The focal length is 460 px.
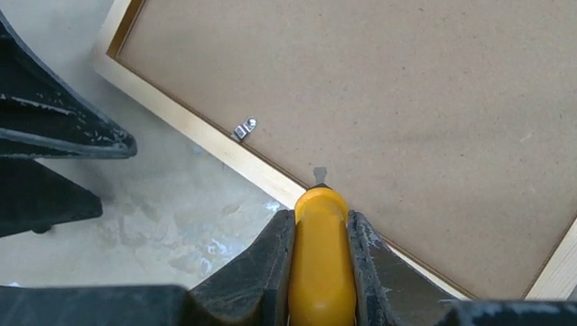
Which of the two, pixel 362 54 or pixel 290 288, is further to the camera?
pixel 362 54

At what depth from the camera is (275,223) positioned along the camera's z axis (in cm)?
13.2

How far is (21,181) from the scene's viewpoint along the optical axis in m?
0.310

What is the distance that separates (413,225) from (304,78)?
10.8cm

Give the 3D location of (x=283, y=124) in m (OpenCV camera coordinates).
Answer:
(-0.003, -0.024, 0.289)

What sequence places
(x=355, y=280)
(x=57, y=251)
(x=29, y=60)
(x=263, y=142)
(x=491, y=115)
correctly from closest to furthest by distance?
(x=355, y=280)
(x=491, y=115)
(x=29, y=60)
(x=263, y=142)
(x=57, y=251)

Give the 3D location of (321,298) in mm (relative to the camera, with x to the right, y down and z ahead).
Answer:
(8, 30, 104)

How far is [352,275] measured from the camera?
111 mm

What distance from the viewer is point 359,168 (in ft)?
0.871

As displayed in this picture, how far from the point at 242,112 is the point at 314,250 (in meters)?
0.197

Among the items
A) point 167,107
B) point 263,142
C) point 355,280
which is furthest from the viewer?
point 167,107

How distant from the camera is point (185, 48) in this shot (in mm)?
326

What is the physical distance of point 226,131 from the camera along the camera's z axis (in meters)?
0.308

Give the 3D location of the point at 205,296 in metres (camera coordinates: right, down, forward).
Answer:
(-0.014, 0.023, 0.081)

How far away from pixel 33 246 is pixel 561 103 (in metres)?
0.388

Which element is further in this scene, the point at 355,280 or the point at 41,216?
the point at 41,216

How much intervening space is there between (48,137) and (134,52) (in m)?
0.127

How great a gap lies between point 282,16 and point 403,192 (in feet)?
0.433

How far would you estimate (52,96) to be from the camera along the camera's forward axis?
0.841 ft

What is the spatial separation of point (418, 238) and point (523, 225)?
54 mm

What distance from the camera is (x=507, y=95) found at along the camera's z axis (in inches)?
8.97

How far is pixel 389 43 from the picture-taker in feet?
0.838
